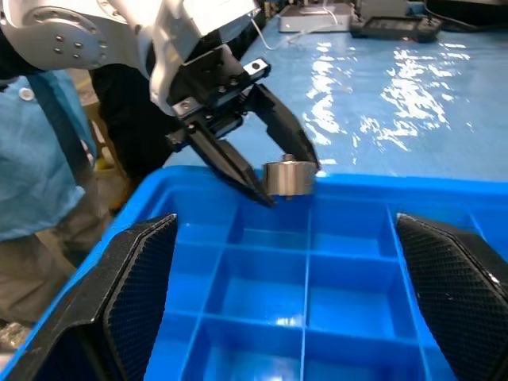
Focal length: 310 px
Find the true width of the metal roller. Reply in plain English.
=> Best guess: 0.034 m.
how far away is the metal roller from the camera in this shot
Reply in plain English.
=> I'd say 0.200 m.
